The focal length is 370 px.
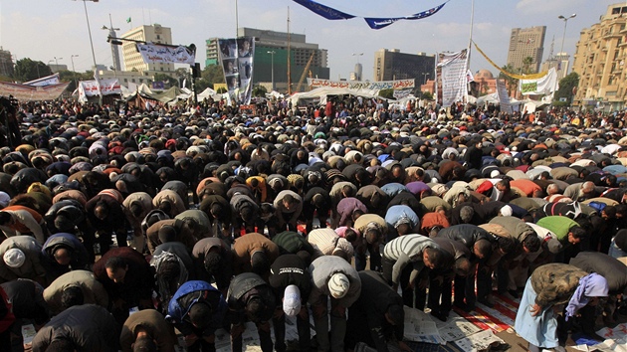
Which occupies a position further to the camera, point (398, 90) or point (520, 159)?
point (398, 90)

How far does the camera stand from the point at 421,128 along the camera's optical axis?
48.3 feet

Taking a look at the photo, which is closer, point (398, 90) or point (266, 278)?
point (266, 278)

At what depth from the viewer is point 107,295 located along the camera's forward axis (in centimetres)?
354

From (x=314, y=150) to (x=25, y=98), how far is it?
73.7 feet

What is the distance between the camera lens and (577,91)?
65.8 m

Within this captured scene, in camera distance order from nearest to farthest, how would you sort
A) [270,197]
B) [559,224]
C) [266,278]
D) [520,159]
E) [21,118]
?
1. [266,278]
2. [559,224]
3. [270,197]
4. [520,159]
5. [21,118]

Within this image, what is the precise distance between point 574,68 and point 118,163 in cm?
8841

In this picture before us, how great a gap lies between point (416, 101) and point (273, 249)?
92.5 feet

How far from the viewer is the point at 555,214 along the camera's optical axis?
17.2 ft

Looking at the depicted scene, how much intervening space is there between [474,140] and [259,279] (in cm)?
958

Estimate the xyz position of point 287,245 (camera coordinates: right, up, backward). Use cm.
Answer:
(-30, -79, -417)

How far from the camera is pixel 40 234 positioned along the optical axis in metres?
4.68

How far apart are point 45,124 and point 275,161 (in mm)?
10499

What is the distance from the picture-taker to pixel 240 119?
676 inches

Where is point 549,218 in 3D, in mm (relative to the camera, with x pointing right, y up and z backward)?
(3143, -563, -4867)

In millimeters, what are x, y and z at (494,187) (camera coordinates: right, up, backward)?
(3162, -200, -6406)

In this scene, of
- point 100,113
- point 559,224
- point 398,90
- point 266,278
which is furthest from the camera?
point 398,90

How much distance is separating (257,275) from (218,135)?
8.37m

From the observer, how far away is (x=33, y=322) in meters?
3.47

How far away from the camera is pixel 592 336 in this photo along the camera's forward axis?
3922 mm

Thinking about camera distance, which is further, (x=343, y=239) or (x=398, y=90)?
(x=398, y=90)

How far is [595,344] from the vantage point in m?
3.87
